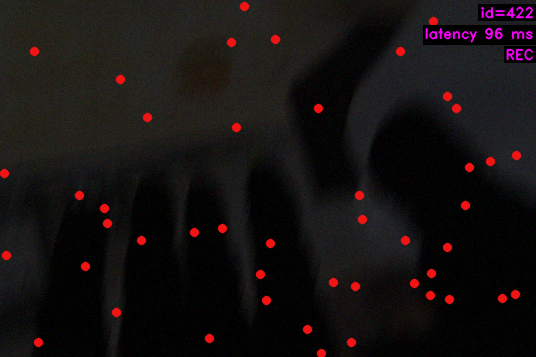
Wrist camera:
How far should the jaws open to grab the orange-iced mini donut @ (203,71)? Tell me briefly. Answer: Best guess: 4.8cm.
